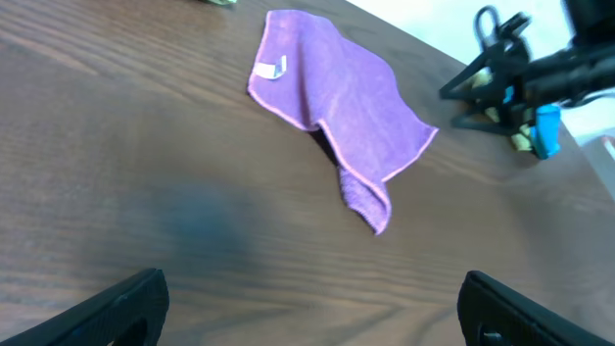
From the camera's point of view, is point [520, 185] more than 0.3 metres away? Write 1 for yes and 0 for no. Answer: 1
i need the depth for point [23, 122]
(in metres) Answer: Maybe 0.217 metres.
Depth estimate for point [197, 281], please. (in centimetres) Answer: I'd say 22.2 centimetres.
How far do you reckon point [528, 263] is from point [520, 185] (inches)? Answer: 6.5 inches
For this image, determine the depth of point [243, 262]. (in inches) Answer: About 9.6 inches from the camera.
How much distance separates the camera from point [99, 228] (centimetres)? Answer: Estimated at 20.8 centimetres.
